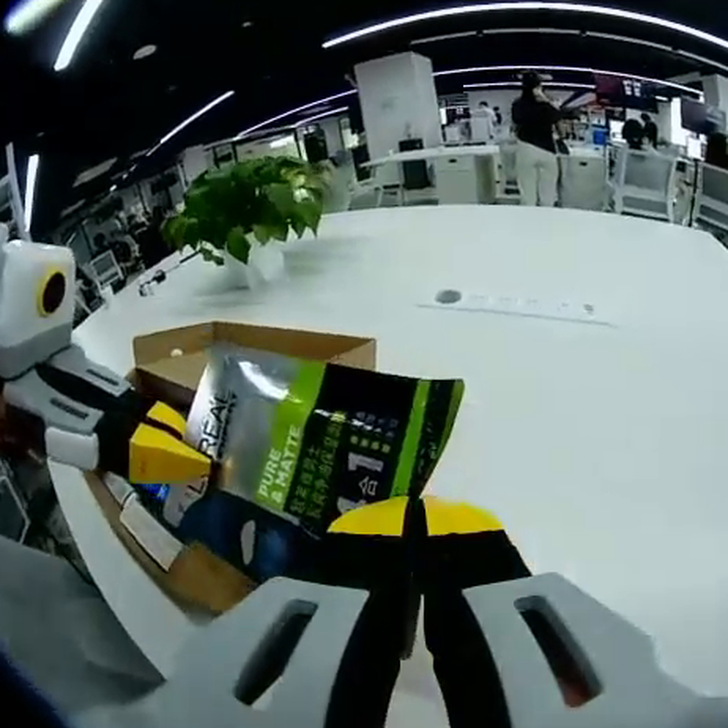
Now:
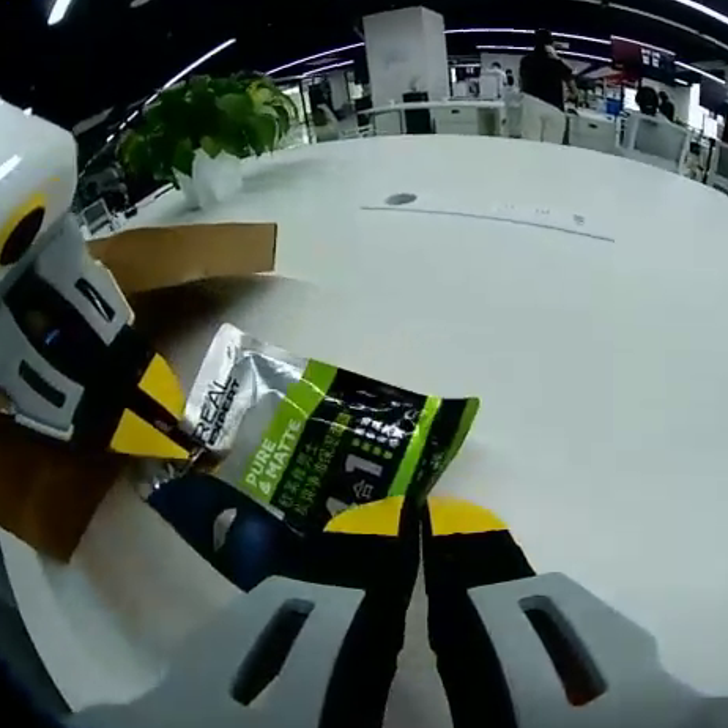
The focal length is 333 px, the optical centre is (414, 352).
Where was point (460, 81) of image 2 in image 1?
[451, 123]
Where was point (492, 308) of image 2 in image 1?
[536, 397]
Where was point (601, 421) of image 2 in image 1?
[607, 464]
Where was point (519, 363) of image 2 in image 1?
[557, 434]
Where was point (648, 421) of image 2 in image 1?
[635, 461]
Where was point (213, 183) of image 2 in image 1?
[262, 267]
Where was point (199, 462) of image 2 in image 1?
moved
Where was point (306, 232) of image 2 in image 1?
[377, 330]
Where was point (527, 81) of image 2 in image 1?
[519, 128]
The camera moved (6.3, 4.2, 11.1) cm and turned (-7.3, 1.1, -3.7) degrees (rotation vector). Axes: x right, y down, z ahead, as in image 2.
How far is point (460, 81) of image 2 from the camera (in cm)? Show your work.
In image 1: (451, 123)
Lens distortion: too large to triangulate
Depth by eye ≈ 394.0 cm
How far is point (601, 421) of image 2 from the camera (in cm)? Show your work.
In image 1: (607, 464)
Lens distortion: too large to triangulate
Depth by eye ≈ 14.6 cm
